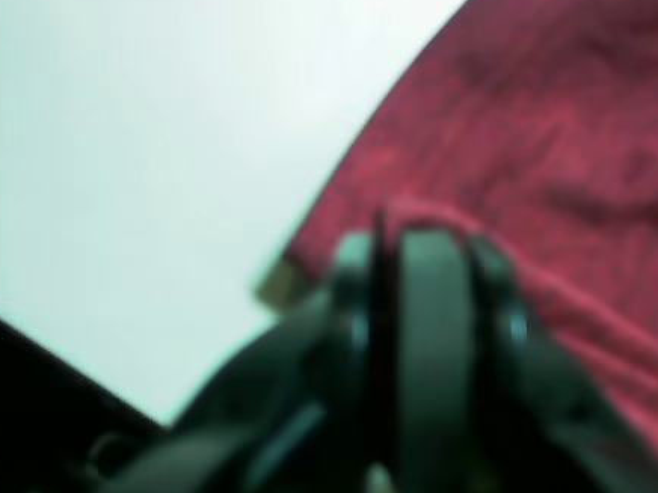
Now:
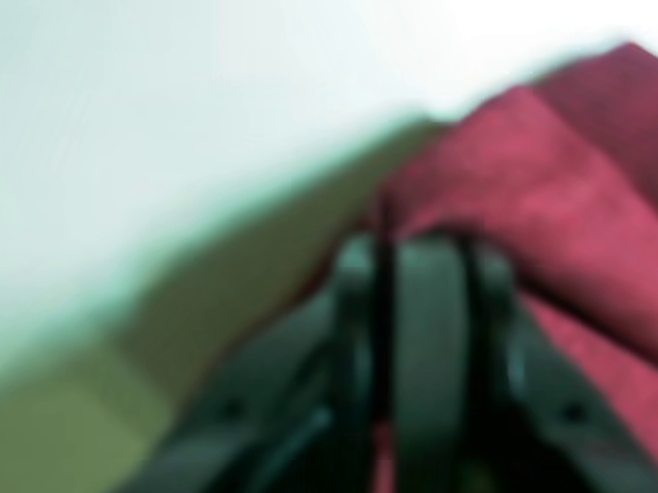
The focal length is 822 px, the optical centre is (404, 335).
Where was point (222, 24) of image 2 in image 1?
[255, 11]
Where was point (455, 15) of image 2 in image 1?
out of view
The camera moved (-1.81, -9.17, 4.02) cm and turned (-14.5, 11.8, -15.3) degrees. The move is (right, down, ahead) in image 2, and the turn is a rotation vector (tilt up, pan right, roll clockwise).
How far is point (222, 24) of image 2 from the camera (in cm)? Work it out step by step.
Same point in image 1: (255, 11)
Lens distortion: small
Without the rotation = (255, 11) rotated by (14.5, -11.8, 15.3) degrees = (178, -350)
Shift in y = -350 - 24 = -374 px
Pixels from centre = -350 - 335 = -685 px
Depth = (focal length * move down - pixels from centre * move ahead) / shift = (822 * (-9.17) - (-685) * 4.02) / (-374) = (-7537.74 - (-2753.7)) / (-374) = -4784.04 / (-374) = 12.8 cm
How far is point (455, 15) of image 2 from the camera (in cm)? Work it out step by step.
Same point in image 1: out of view, so can't triangulate
Estimated depth ≈ 13.8 cm
